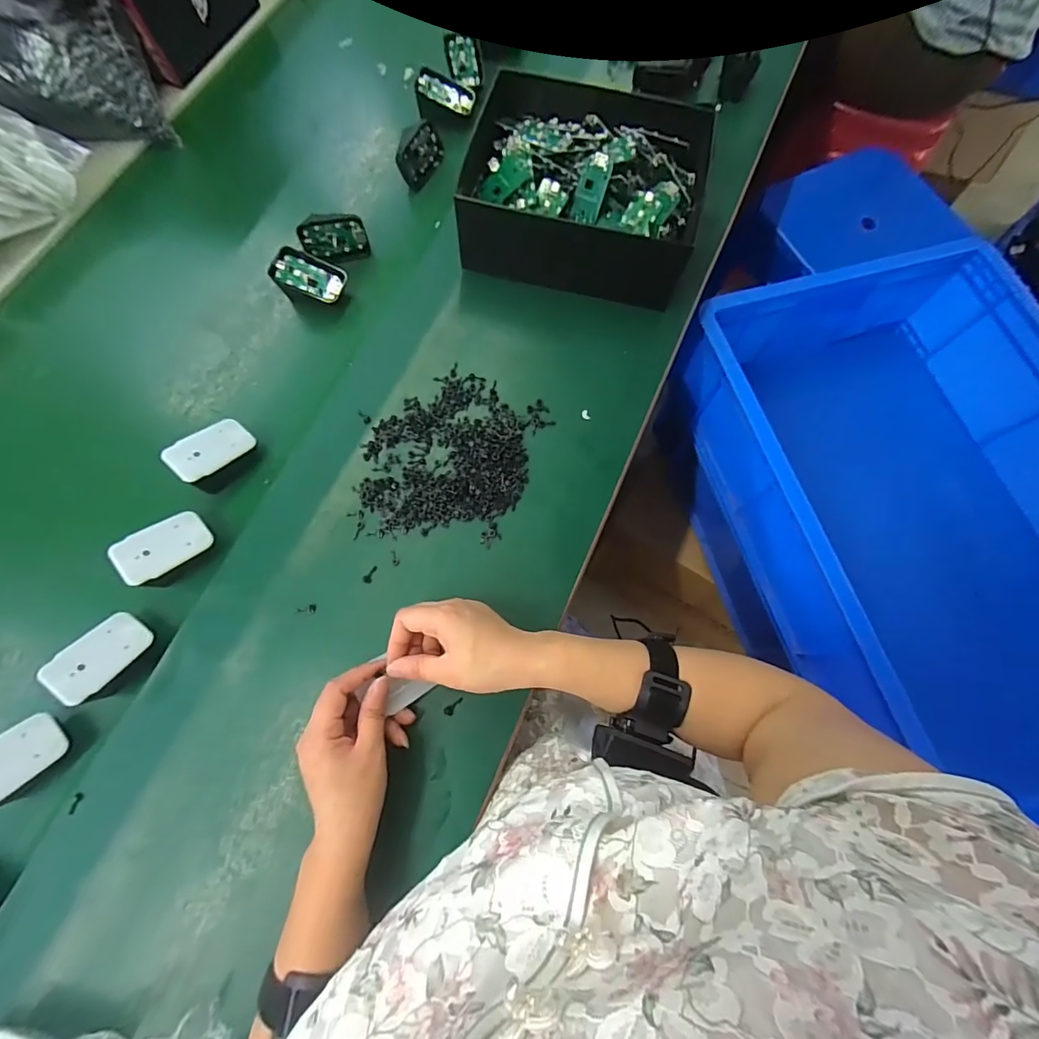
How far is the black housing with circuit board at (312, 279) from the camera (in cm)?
50.4
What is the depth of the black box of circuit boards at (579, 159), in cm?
50.6
